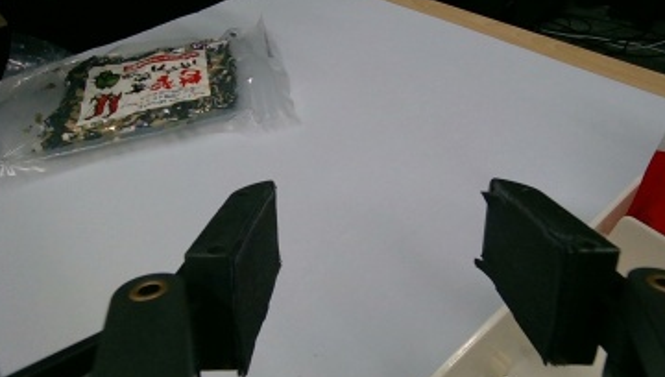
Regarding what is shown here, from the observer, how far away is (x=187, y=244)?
273mm

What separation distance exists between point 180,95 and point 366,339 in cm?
28.4

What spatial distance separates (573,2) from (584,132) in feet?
6.697

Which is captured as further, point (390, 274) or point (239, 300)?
point (390, 274)

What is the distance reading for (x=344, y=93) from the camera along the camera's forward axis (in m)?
0.379

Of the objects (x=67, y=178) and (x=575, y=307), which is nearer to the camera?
(x=575, y=307)

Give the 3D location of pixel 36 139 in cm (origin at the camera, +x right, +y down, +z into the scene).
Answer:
(-25.8, -4.3, 35.8)

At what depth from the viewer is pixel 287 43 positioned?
1.506ft

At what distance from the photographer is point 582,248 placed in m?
0.066

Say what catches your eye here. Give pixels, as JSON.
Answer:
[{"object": "clear packet", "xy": [143, 87]}]

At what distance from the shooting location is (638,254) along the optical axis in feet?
0.581

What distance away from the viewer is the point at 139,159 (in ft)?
1.119

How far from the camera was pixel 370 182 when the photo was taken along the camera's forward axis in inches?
11.64

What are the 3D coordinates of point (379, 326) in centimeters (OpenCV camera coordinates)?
(2.6, 7.5, 22.0)

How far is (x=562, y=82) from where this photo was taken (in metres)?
0.357

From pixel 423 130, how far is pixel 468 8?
138.0 centimetres

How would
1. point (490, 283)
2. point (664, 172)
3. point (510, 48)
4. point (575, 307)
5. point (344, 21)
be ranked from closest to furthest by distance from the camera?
point (575, 307), point (664, 172), point (490, 283), point (510, 48), point (344, 21)

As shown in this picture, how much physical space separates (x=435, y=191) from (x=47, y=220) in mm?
284
